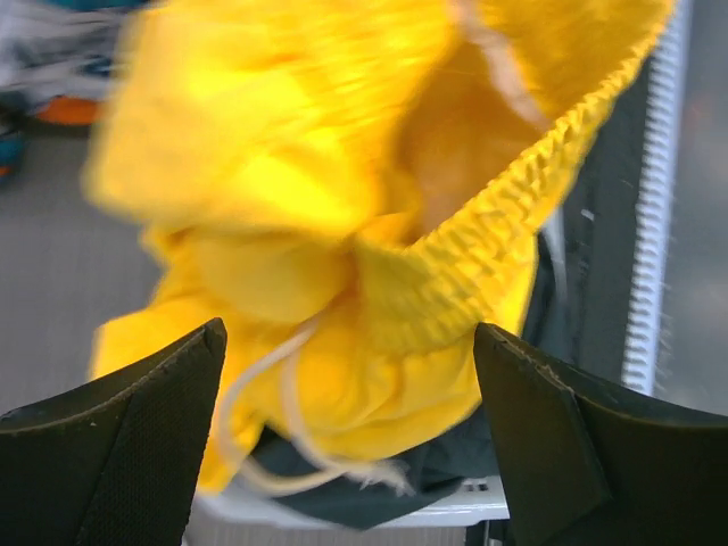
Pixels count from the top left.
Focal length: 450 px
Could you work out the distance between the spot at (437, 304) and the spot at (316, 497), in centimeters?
21.0cm.
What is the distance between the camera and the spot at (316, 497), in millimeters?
287mm.
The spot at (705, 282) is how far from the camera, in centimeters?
40.2cm.
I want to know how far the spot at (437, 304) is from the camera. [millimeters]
135mm.
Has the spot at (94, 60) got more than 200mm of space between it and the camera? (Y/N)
Y.
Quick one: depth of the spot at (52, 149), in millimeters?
443mm.
